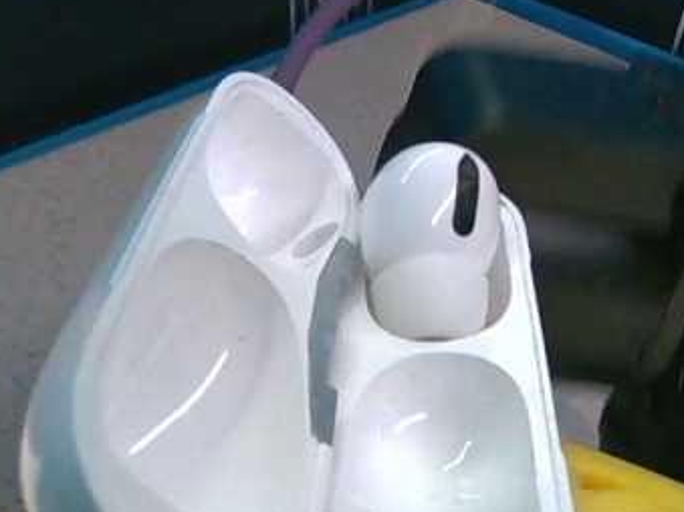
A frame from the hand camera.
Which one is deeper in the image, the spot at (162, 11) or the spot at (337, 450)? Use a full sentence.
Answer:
Of the spot at (337, 450) and the spot at (162, 11), the more remote from the camera is the spot at (162, 11).
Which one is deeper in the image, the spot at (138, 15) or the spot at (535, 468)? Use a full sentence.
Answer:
Of the spot at (535, 468) and the spot at (138, 15), the more remote from the camera is the spot at (138, 15).
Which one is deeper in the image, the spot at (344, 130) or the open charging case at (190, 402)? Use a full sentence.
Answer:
Of the open charging case at (190, 402) and the spot at (344, 130), the more remote from the camera is the spot at (344, 130).
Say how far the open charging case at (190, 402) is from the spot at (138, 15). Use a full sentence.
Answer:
The distance separating the open charging case at (190, 402) and the spot at (138, 15) is roughly 630 millimeters.
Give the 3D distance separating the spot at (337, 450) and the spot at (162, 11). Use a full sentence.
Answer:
In the real scene, the spot at (337, 450) and the spot at (162, 11) are separated by 640 millimeters, point to point.
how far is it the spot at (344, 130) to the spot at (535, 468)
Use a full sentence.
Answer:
In the real scene, the spot at (344, 130) and the spot at (535, 468) are separated by 586 millimeters, point to point.
